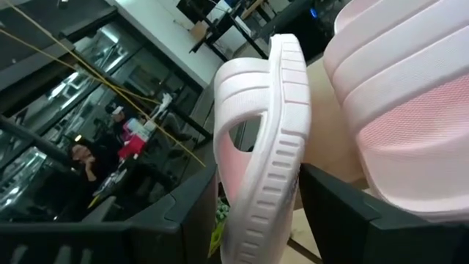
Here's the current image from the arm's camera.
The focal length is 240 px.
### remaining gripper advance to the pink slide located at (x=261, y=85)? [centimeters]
1.7 cm

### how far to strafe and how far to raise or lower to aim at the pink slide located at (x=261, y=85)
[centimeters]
left 0.0 cm; up 3.7 cm

